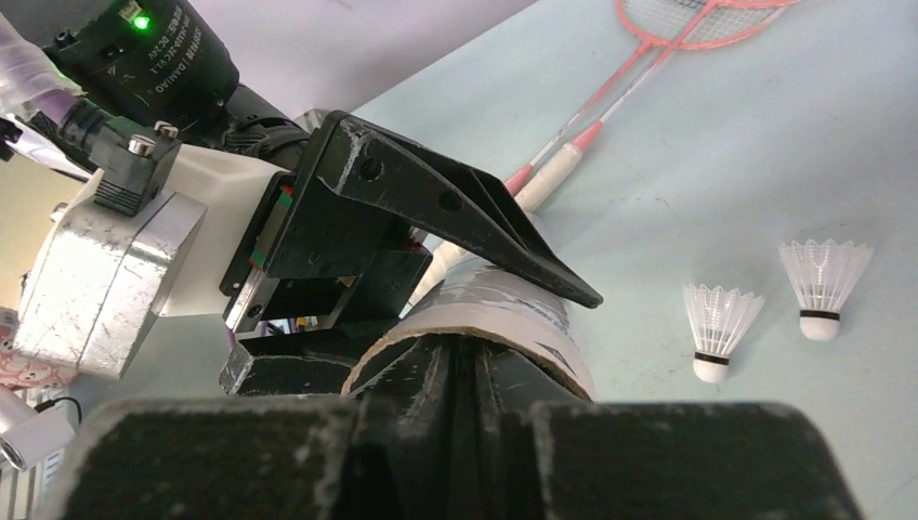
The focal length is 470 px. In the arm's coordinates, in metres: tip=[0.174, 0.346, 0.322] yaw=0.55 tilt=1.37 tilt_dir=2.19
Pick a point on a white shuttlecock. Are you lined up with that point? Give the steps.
White shuttlecock: pixel (824, 265)
Where the gripper would land if lowered straight down: (460, 316)
Offset right in the picture ~ 0.209 m
Offset up in the picture ~ 0.110 m
Picture right, in the arm's axes = (cos(yaw), sin(yaw)) = (cos(0.55), sin(0.55)) = (0.853, 0.523)
Picture up, in the arm's axes = (-sin(yaw), cos(yaw)) = (-0.523, 0.853)
Move = offset right * picture right + offset up * picture up = 0.209 * (0.853, 0.523) + 0.110 * (-0.523, 0.853) = (0.121, 0.203) m
New position = tip + move = (0.174, 0.346) + (0.121, 0.203) = (0.295, 0.549) m
Distance to move = sqrt(0.121**2 + 0.203**2) = 0.236 m
Lined up (within 0.02 m)? 0.236 >= 0.02, so no
